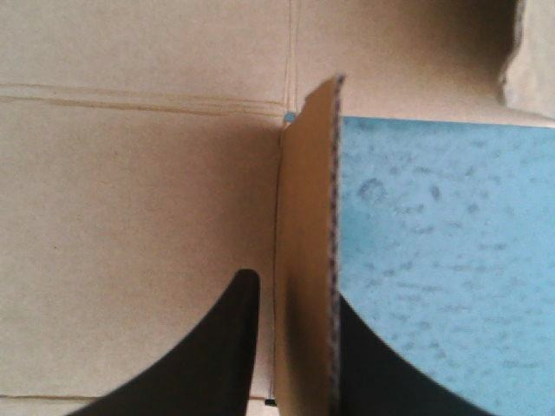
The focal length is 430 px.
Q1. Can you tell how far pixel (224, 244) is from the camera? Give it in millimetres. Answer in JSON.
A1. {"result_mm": 153}

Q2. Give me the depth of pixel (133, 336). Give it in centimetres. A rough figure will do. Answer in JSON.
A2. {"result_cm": 15}

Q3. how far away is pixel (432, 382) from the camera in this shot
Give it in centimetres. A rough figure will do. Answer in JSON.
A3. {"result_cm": 7}

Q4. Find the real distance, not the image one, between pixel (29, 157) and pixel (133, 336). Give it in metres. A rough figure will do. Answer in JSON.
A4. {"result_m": 0.07}

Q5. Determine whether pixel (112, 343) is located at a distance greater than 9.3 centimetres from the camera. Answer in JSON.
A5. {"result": true}

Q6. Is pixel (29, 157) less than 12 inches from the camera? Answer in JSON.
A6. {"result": true}

